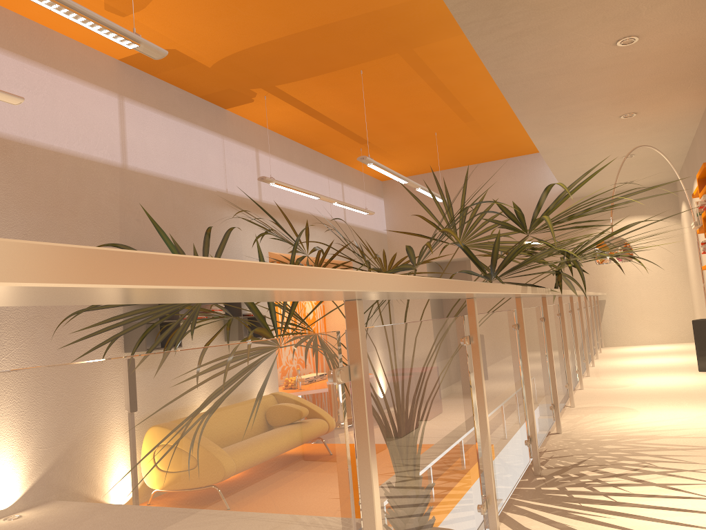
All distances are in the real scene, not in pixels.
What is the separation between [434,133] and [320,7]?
4.24 metres

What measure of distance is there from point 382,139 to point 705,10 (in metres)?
5.68

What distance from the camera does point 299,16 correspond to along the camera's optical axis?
5.35 metres

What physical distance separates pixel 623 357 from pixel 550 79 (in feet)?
16.3

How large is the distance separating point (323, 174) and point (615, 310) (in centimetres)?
538

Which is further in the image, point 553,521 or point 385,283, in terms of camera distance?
point 553,521

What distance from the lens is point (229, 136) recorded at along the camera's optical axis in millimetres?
7463

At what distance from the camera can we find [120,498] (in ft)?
2.20

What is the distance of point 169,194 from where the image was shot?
6.33 metres

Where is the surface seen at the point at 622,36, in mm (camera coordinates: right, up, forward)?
(1847, 1568, 4195)

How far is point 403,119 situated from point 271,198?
6.94ft

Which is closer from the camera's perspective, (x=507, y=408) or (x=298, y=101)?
(x=507, y=408)

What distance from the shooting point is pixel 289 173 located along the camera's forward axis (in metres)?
8.73

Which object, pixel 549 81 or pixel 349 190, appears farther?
pixel 349 190

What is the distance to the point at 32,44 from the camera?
5.01 meters

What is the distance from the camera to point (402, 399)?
1.49 m

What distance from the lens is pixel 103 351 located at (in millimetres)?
5313

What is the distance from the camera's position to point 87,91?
5.49 metres

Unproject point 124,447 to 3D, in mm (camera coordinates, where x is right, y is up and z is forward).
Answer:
(-255, -203, 682)

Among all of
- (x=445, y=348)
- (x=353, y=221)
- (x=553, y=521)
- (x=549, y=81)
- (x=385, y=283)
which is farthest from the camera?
(x=353, y=221)

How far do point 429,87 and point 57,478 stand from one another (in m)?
7.19

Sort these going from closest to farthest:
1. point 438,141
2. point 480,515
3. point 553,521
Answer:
point 480,515 → point 553,521 → point 438,141

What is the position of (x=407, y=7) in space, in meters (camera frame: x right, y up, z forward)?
(0.48, 2.25, 5.35)
